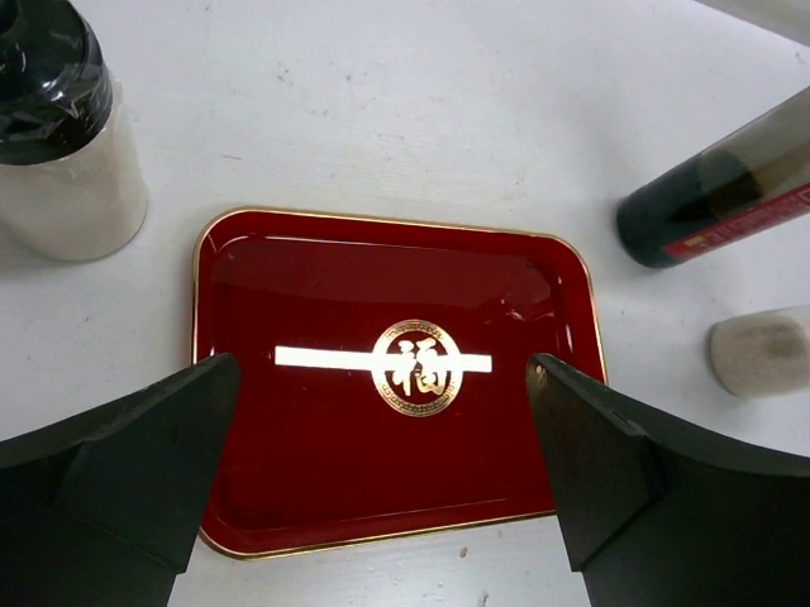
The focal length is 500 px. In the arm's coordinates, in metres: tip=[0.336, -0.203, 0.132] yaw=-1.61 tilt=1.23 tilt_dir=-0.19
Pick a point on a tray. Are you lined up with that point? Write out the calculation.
Tray: pixel (381, 335)
Where the gripper would land, going straight down: (300, 410)
Error right in the image ≈ 0.042 m
Error up in the image ≈ 0.044 m
Image right, in the arm's axes = (cos(yaw), sin(yaw)) = (cos(-1.61), sin(-1.61)) = (-0.039, -0.999)
Image up, in the arm's axes = (-sin(yaw), cos(yaw)) = (0.999, -0.039)
Move = error right * image right + error up * image up = 0.042 * (-0.039, -0.999) + 0.044 * (0.999, -0.039) = (0.042, -0.044) m
Goal = tip + move = (0.336, -0.203) + (0.042, -0.044) = (0.378, -0.247) m
Length of the move = sqrt(0.042^2 + (-0.044)^2) = 0.061 m
Lined up (within 0.02 m)? 0.061 >= 0.02, so no
